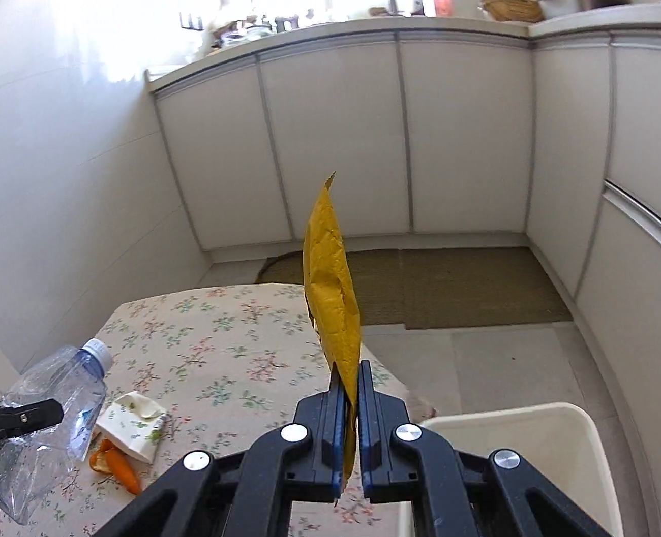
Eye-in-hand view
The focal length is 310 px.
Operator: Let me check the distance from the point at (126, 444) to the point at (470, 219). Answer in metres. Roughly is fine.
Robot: 1.04 meters
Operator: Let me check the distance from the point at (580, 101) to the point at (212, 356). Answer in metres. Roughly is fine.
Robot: 0.88 meters
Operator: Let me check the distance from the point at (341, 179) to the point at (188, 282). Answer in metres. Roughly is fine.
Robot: 0.66 meters
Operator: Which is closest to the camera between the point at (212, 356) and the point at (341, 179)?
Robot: the point at (212, 356)
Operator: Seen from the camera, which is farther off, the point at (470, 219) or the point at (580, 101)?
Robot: the point at (470, 219)
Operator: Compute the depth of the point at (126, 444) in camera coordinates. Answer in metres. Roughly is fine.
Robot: 0.27 meters
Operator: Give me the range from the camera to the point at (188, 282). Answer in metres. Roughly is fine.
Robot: 1.09 meters
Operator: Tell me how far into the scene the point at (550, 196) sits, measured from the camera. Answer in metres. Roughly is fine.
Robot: 0.71 meters
